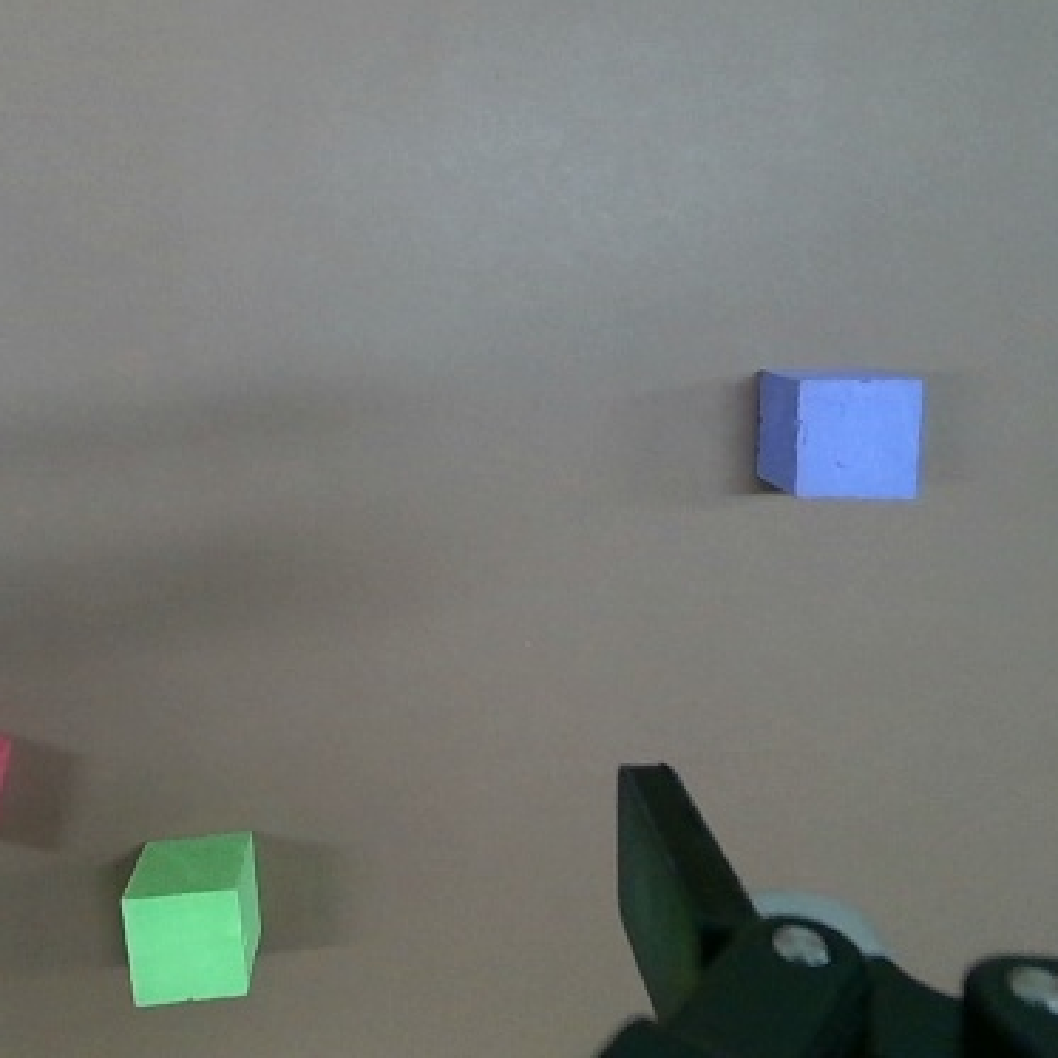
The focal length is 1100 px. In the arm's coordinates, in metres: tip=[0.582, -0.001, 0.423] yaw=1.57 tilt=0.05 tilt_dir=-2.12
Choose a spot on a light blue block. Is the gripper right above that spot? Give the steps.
Light blue block: at (838, 432)
Where the gripper would land: (375, 421)
Gap right in the image ≈ 0.222 m
Gap up in the image ≈ 0.000 m
Image right, in the arm's axes = (cos(yaw), sin(yaw)) = (cos(1.57), sin(1.57)) = (0.001, 1.000)
Image up, in the arm's axes = (-sin(yaw), cos(yaw)) = (-1.000, 0.001)
Move = gap right × image right + gap up × image up = 0.222 × (0.001, 1.000) + 0.000 × (-1.000, 0.001) = (0.000, 0.222) m
Target = tip + move = (0.582, -0.001) + (0.000, 0.222) = (0.582, 0.221) m
Length of the move = √(0.000² + 0.222²) = 0.222 m
Lined up (within 0.02 m)? 0.222 ≥ 0.02, so no
